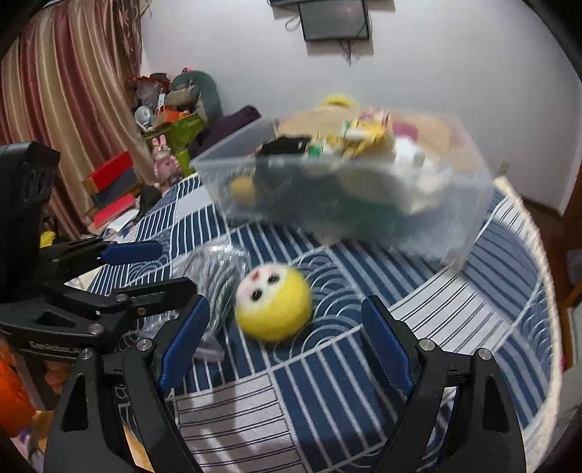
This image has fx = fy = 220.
Q1. For this image, is the camera closer to the spot at pixel (120, 282) or not, when compared with the spot at pixel (443, 206)? Return a boolean.
A1. False

Q2. What's the camera's distance to the spot at pixel (272, 296)?
A2. Roughly 0.116 m.

Q3. Compared with the spot at pixel (197, 102), is the spot at pixel (353, 412) farther from the camera? Return a boolean.
A3. False

Q4. Range to the spot at pixel (395, 311)?
A4. Roughly 0.126 m.

Q5. How far away does the spot at pixel (396, 159) sit from the point where this was shot?
A5. Roughly 0.129 m.

Q6. What's the 3D distance the spot at pixel (120, 282) to the spot at pixel (395, 311)?
A6. Roughly 0.284 m.

